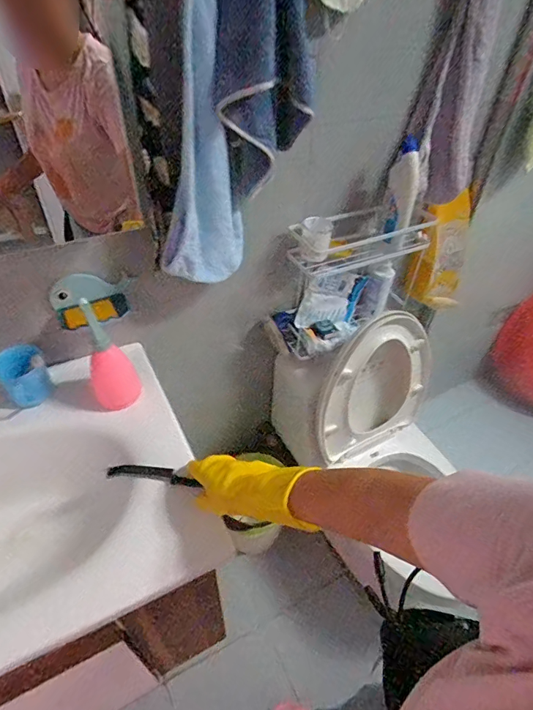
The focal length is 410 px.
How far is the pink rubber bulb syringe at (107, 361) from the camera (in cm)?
73.5
